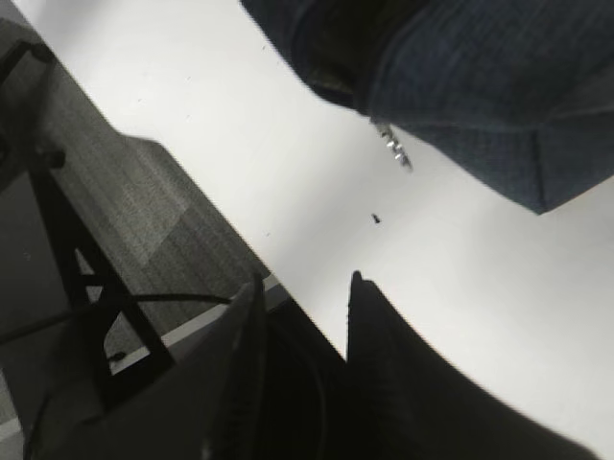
1. Which is farther from the spot the photo was taken from, the dark stand at (x=77, y=287) or pixel (x=296, y=118)?
A: pixel (x=296, y=118) B: the dark stand at (x=77, y=287)
B
2. Pixel (x=588, y=437) vs pixel (x=115, y=121), which is nearer the lens?
A: pixel (x=588, y=437) B: pixel (x=115, y=121)
A
3. I want the one farther from the camera, pixel (x=317, y=222) or pixel (x=106, y=32).
A: pixel (x=317, y=222) B: pixel (x=106, y=32)
B
4. Depth reading at pixel (x=300, y=173)?
A: 12.5 inches B: 7.3 inches
A
5. Tell me if pixel (x=342, y=213) is nearer to the camera than 10 inches.
A: No B: Yes
A
